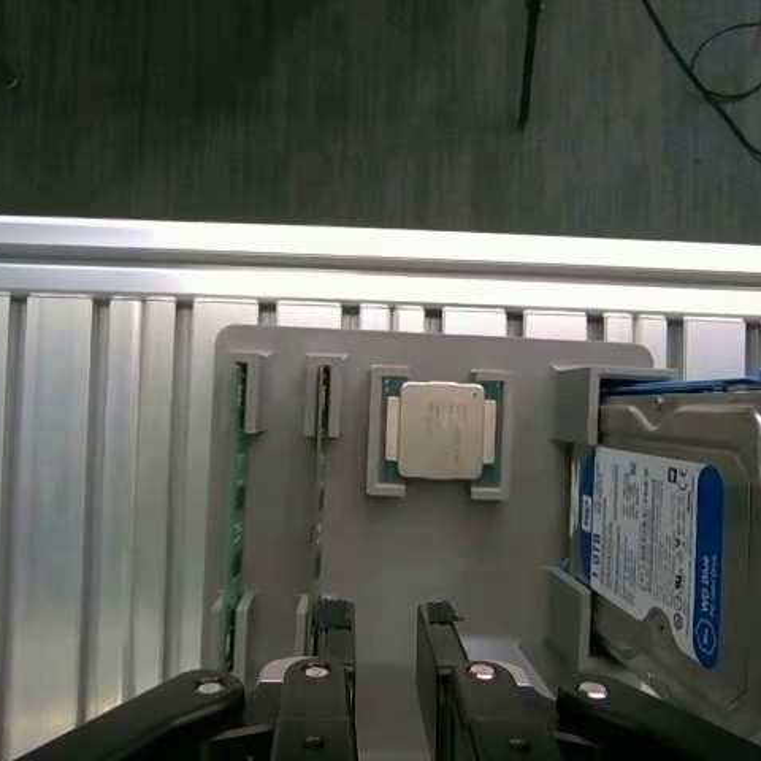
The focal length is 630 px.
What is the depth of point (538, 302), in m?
0.304
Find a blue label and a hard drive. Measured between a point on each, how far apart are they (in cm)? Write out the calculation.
Blue label: pixel (707, 603), depth ≈ 18.1 cm
Hard drive: pixel (711, 562), depth ≈ 18.0 cm
Offset in the image plane ≈ 1.2 cm
Depth offset = 18.1 - 18.0 = 0.1 cm
Straight-line distance = √(offset in the image plane² + depth offset²) = √(1.2² + 0.1²) = 1.2 cm
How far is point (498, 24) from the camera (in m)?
1.178
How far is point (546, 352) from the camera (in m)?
0.297
